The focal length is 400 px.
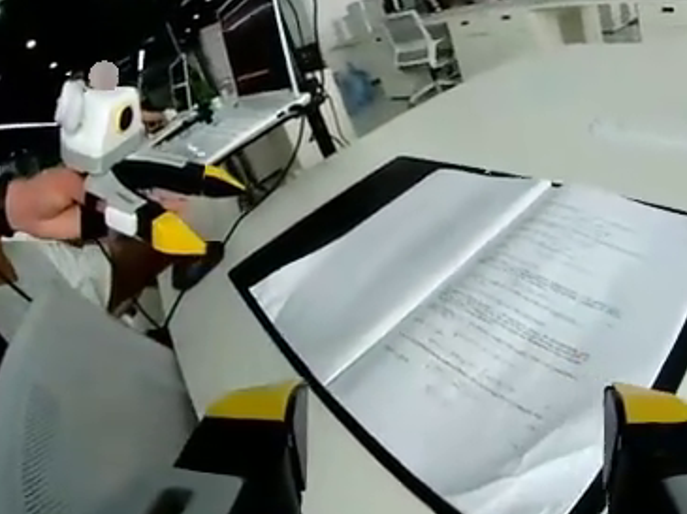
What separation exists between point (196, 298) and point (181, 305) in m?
0.026

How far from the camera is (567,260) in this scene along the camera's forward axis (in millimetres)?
273

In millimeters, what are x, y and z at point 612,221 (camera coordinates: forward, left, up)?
(281, -227, 27)

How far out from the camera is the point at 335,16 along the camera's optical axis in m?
3.876

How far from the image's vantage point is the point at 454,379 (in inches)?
9.50

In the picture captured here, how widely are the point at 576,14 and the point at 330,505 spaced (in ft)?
11.022

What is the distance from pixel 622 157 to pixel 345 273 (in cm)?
34.0

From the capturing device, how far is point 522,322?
0.252 m

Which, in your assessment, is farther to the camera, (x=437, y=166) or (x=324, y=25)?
(x=324, y=25)

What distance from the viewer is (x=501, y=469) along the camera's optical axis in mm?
178

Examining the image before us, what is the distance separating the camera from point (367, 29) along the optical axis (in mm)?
3421

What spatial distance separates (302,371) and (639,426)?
27.5 cm

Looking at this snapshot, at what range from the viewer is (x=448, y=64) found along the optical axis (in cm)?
313.5

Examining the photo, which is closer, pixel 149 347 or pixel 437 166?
pixel 149 347

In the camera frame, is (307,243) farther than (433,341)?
Yes

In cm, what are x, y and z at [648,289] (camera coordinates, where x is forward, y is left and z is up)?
(21.7, -20.8, -2.8)

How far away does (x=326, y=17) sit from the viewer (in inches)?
151.52

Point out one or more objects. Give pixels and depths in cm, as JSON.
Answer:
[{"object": "folder", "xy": [300, 241], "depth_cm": 50.5}]
